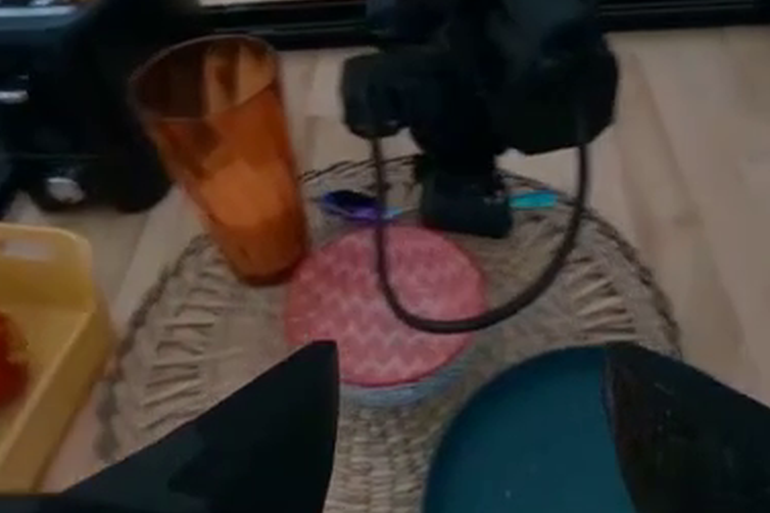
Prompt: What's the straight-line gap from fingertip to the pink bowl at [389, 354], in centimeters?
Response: I'd put it at 26.6 centimeters.

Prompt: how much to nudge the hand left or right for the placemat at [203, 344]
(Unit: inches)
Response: Maybe 6.4 inches left.

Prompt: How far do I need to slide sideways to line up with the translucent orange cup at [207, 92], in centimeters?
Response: Estimate: 15.3 centimeters left.

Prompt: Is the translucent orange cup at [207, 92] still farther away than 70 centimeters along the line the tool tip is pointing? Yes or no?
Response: No.

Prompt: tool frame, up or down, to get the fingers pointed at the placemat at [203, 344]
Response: Shift down.

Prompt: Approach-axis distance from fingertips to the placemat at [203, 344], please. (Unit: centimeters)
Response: 31.3 centimeters or so.

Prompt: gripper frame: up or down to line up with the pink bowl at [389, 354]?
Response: Move the gripper down.

